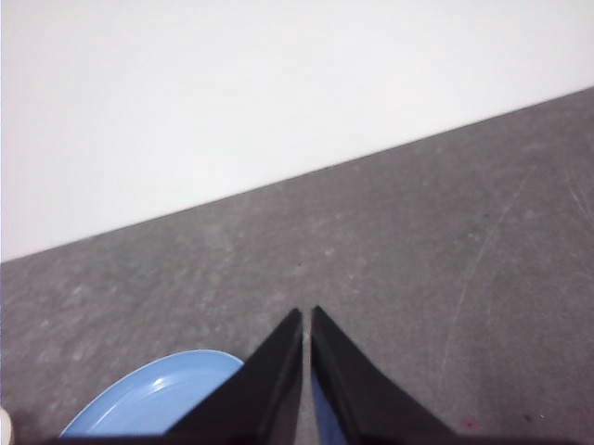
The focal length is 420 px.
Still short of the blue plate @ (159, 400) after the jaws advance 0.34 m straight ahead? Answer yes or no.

No

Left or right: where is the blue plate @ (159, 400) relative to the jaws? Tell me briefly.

left

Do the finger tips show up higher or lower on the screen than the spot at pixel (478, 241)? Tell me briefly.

In the picture, the finger tips appear lower than the spot at pixel (478, 241).

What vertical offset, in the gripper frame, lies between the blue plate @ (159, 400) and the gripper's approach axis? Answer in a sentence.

The blue plate @ (159, 400) is 0.228 m down.

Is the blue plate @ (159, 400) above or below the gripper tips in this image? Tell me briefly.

In the image, the blue plate @ (159, 400) is below the gripper tips.

